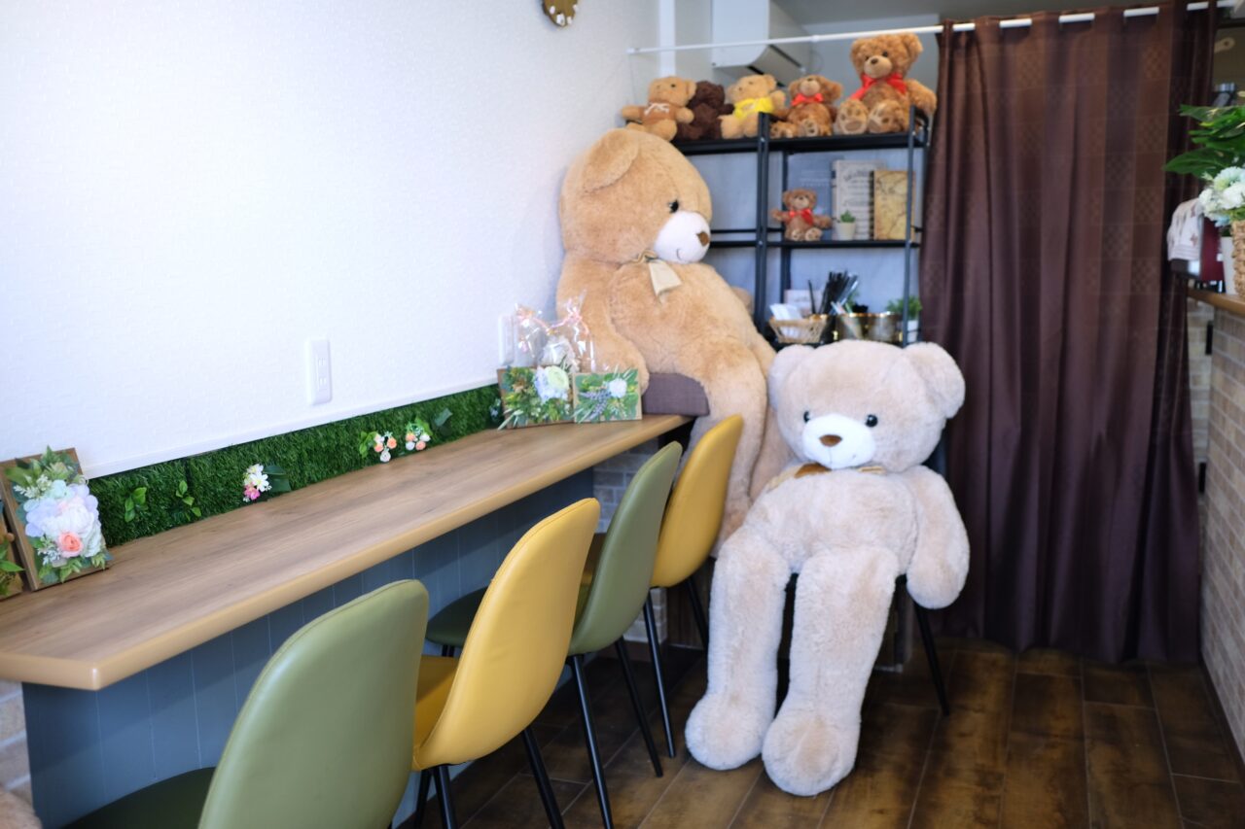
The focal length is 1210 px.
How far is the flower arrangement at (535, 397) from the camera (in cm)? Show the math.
Edge pixels: (500, 397), (572, 397)
Actual size ≈ 19.1 cm
Apparent size = 572 - 500 = 72 px
Distance = focal length · actual size / apparent size = 1210 · 19.1 / 72 = 321.0 cm
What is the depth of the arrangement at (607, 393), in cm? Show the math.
Edge pixels: (573, 396), (641, 396)
Actual size ≈ 18.1 cm
Apparent size = 641 - 573 = 68 px
Distance = focal length · actual size / apparent size = 1210 · 18.1 / 68 = 322.1 cm
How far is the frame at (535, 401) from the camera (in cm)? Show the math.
Edge pixels: (500, 398), (573, 398)
Actual size ≈ 19.2 cm
Apparent size = 573 - 500 = 73 px
Distance = focal length · actual size / apparent size = 1210 · 19.2 / 73 = 318.2 cm
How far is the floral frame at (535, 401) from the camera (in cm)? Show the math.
Edge pixels: (500, 397), (573, 397)
Actual size ≈ 19.2 cm
Apparent size = 573 - 500 = 73 px
Distance = focal length · actual size / apparent size = 1210 · 19.2 / 73 = 318.2 cm
